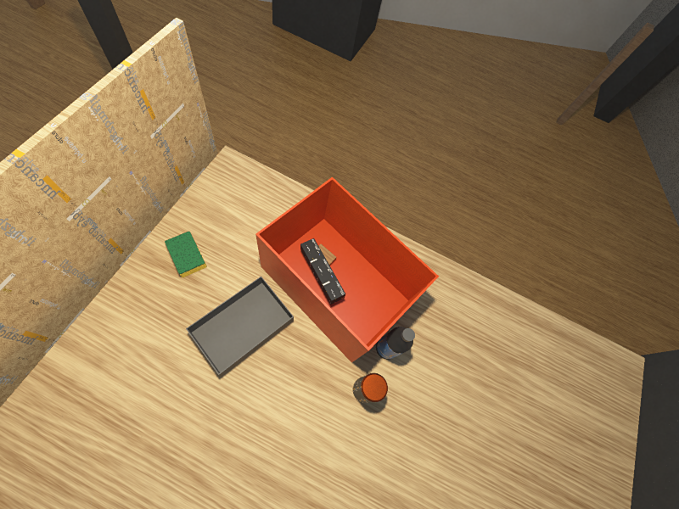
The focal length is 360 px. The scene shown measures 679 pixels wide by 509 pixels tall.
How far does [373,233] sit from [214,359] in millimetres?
538

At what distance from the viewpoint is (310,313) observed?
0.970 m

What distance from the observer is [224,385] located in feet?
3.006

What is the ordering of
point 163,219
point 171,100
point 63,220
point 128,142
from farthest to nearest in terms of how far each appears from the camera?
point 163,219, point 171,100, point 128,142, point 63,220

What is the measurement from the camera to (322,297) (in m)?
1.043

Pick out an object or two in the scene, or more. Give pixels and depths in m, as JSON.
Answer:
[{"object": "sponge", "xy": [185, 254], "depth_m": 1.004}, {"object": "box", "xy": [322, 271], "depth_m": 1.002}, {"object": "can", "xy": [370, 388], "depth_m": 0.846}, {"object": "bottle", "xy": [395, 343], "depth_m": 0.864}]

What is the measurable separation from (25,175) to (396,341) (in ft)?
2.764

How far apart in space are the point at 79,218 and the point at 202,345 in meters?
0.429

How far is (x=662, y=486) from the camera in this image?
0.889 m

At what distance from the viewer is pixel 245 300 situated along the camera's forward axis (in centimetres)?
100.7

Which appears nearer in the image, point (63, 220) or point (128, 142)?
point (63, 220)

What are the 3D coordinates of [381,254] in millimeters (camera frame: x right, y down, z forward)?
(120, -1, 1014)

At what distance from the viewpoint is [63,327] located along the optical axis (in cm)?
98.5

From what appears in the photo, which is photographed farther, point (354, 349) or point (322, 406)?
point (322, 406)

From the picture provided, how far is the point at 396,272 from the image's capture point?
1.018m

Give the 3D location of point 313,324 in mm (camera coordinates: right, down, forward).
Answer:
(-73, 199, 1011)

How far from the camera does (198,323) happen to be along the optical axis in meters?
0.935

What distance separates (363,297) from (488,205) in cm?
163.9
